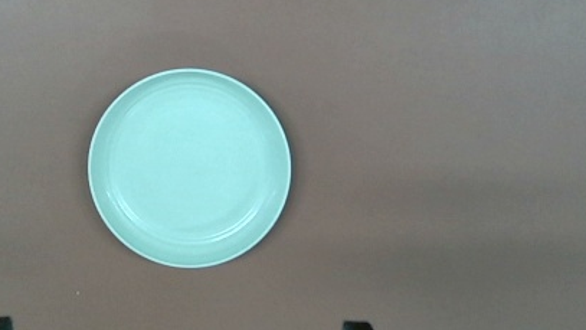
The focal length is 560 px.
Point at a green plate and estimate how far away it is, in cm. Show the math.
Pixel: (189, 167)
Edges: (88, 168), (291, 168)
Span in pixels = 291 − 88 = 203 px
Real span ≈ 20.0 cm
Depth = focal length × real span ÷ span in pixels = 560 × 20.0 ÷ 203 = 55.2 cm
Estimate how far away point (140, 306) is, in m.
0.595
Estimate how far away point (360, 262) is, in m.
0.582
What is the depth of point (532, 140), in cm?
56.1
